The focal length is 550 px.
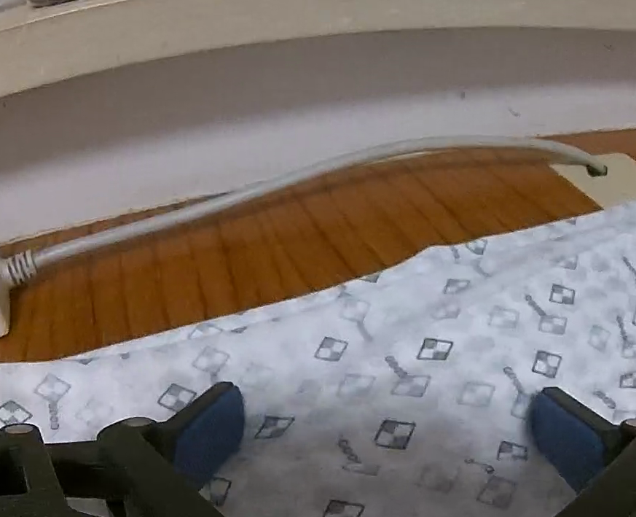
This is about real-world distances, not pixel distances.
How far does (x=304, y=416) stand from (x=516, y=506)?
0.06m

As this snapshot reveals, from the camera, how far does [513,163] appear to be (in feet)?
0.95

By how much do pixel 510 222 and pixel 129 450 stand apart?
0.20 metres

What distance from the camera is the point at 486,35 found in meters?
0.27

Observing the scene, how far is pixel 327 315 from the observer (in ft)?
0.59

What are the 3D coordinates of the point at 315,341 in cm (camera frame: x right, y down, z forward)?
(-0.1, 2.6, 17.1)

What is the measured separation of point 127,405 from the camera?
150 mm

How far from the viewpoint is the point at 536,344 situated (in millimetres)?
156

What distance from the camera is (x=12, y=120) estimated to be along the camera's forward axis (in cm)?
21.6

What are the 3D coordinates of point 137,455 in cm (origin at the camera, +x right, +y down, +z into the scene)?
(-3.2, 3.3, 8.6)

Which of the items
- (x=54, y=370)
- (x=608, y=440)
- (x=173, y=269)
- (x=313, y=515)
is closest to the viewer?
(x=608, y=440)

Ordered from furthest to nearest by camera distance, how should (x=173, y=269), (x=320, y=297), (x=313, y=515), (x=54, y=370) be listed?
(x=173, y=269), (x=320, y=297), (x=54, y=370), (x=313, y=515)

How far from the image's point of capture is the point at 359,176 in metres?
0.28

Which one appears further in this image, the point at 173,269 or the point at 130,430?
the point at 173,269

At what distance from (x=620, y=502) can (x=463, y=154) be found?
0.26 m

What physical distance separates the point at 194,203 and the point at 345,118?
8.7cm

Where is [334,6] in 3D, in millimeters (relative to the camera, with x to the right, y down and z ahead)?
(4, -99, 200)

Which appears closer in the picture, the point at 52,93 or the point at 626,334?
the point at 626,334

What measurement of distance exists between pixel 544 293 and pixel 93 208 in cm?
20.7

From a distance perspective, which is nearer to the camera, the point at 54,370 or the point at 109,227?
the point at 54,370

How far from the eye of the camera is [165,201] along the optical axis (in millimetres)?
264

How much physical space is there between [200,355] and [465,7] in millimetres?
179

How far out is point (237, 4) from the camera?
0.19 metres
